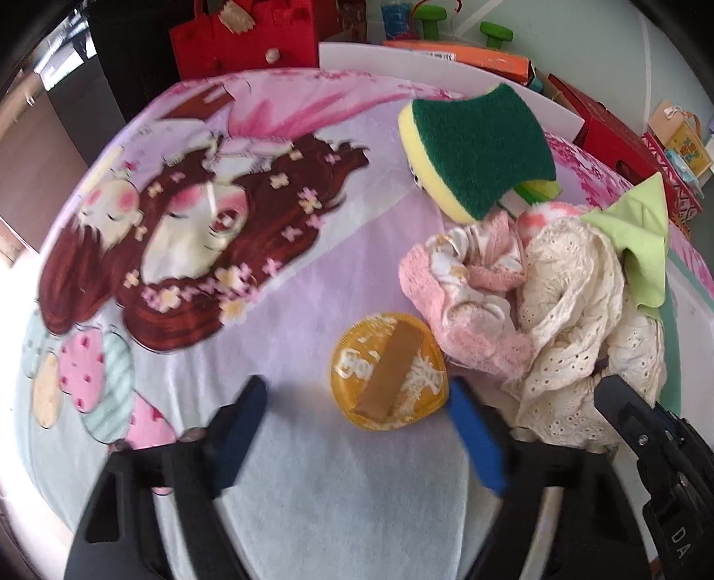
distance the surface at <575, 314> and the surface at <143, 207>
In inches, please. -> 10.9
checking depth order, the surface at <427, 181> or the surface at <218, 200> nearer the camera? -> surface at <427, 181>
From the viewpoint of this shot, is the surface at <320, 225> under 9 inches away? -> yes
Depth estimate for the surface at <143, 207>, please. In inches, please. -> 6.4
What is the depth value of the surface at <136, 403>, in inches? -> 4.3
